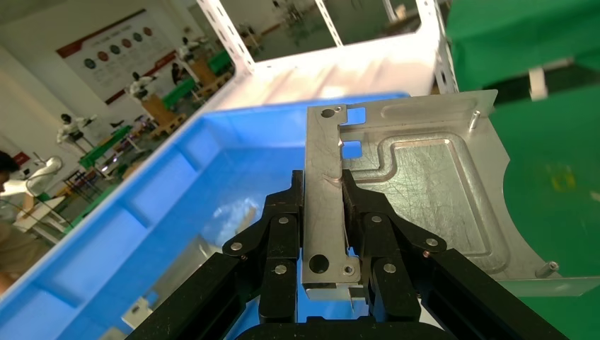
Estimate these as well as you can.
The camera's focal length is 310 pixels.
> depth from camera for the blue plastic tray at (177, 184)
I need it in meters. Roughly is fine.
Close to 0.49 meters.
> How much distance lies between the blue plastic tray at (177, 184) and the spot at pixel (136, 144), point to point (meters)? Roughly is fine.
4.04 meters
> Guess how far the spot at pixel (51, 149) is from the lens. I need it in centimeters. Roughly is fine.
The depth is 450 centimeters.
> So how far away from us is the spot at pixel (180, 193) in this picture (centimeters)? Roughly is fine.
Around 50 centimeters.
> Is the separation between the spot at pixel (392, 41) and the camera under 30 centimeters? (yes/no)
no
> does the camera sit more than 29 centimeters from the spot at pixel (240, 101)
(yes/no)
yes
